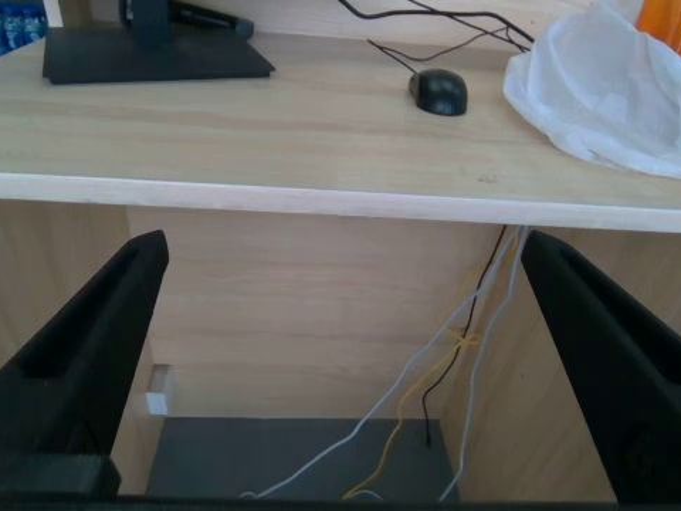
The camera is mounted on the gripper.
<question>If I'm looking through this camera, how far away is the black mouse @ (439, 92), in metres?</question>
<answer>0.449 m.</answer>
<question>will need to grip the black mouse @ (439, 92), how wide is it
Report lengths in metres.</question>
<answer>0.055 m.</answer>
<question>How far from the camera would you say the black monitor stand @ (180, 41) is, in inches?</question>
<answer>21.1 in.</answer>
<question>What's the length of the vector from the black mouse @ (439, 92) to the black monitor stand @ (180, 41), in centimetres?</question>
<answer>30.5 cm.</answer>
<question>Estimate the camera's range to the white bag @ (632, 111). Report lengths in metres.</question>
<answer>0.354 m.</answer>
